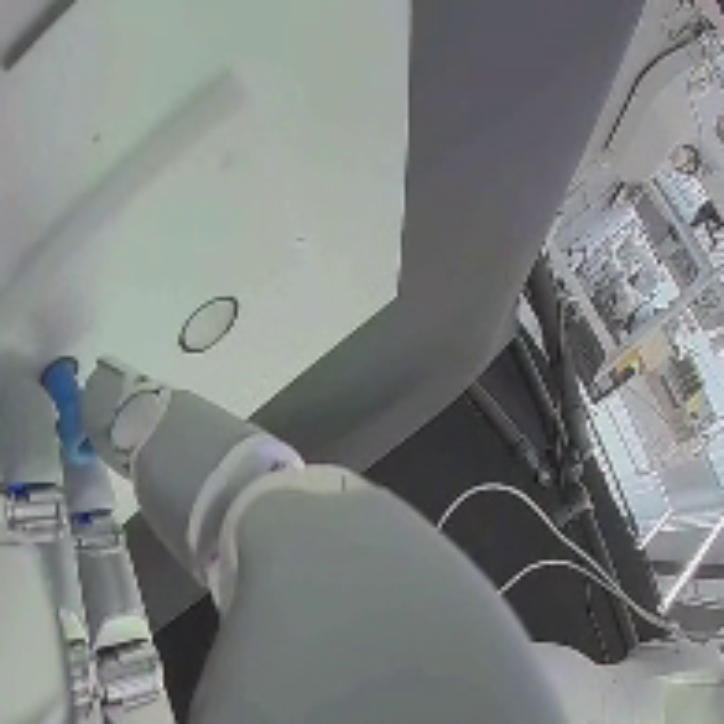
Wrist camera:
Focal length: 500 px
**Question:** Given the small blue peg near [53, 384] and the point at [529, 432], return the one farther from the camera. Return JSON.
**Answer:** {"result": "point at [529, 432]"}

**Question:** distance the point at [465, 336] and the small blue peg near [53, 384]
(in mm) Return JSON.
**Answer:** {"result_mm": 379}

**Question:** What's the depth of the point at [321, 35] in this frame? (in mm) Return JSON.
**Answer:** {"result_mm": 118}

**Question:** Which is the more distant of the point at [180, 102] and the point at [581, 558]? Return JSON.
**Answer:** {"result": "point at [581, 558]"}

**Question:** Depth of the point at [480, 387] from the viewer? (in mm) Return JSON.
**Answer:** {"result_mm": 744}

